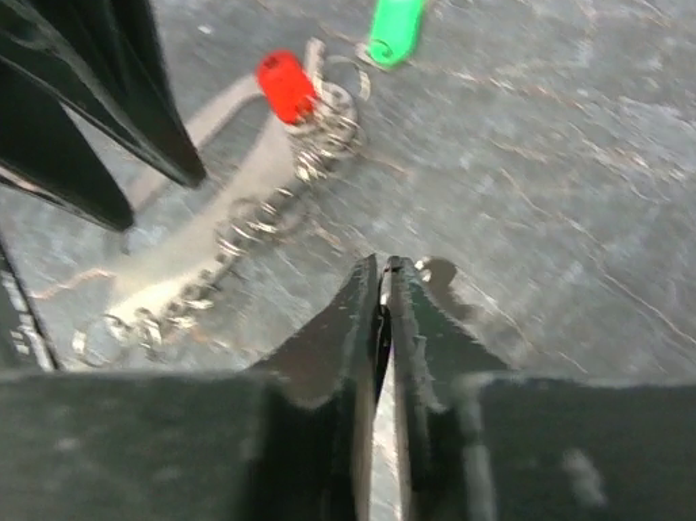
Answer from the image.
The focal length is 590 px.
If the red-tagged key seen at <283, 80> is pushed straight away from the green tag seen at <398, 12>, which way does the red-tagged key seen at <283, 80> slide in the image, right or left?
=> left
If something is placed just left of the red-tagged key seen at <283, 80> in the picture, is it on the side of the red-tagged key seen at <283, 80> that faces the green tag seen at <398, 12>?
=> no
